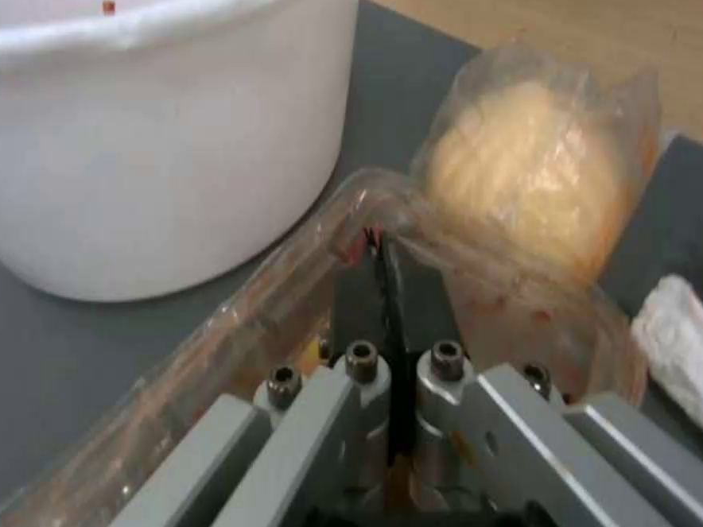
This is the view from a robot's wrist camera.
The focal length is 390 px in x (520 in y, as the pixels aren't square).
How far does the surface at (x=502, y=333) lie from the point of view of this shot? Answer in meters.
Approx. 0.148 meters
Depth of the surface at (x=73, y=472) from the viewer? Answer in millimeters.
Approx. 127 millimeters
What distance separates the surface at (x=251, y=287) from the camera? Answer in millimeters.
Approx. 164 millimeters
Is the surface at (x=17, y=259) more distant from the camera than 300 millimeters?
No
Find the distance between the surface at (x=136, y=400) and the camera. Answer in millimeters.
Approx. 140 millimeters
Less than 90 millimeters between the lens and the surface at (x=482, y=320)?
No
